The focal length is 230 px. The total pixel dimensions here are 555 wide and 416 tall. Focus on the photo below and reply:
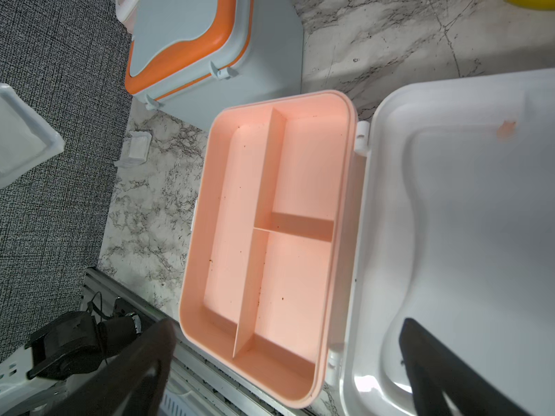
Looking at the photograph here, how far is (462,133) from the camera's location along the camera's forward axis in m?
0.150

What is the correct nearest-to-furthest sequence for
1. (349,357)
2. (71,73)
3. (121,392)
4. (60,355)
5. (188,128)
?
(121,392), (349,357), (60,355), (188,128), (71,73)

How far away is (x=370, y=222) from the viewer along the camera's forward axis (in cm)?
16.4

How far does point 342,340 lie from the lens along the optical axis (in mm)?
163

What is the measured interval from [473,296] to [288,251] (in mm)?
132

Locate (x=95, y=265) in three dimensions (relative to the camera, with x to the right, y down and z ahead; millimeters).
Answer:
(-527, 155, 706)

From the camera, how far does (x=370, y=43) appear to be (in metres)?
0.305

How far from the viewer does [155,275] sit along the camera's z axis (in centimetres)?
50.5

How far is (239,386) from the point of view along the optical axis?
0.359 m

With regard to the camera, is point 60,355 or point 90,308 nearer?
point 60,355

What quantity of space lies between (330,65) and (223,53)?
0.170m

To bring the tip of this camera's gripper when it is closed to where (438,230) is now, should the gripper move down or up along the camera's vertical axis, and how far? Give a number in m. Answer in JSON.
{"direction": "up", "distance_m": 0.034}

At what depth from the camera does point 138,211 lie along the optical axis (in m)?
0.582

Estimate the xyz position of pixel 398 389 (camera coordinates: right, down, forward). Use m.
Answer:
(0.081, 0.113, 0.155)

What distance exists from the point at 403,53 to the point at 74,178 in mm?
797

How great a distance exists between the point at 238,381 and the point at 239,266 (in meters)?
0.221

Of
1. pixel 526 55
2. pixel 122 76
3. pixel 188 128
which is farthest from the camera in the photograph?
pixel 122 76

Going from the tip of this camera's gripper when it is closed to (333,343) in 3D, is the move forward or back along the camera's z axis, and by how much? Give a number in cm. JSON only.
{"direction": "forward", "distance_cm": 6.4}

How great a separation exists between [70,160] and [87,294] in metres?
0.339

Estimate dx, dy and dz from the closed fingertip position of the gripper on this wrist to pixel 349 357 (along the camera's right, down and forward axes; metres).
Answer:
(0.044, 0.046, 0.062)

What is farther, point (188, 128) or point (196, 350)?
point (188, 128)

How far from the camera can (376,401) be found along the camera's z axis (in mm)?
156

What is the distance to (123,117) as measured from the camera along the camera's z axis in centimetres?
71.6

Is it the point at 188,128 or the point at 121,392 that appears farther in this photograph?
the point at 188,128

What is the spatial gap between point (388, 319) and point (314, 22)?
40.5 centimetres

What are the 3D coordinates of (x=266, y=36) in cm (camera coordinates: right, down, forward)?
(-1.2, -19.1, 27.5)

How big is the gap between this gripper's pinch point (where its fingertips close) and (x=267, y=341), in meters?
0.126
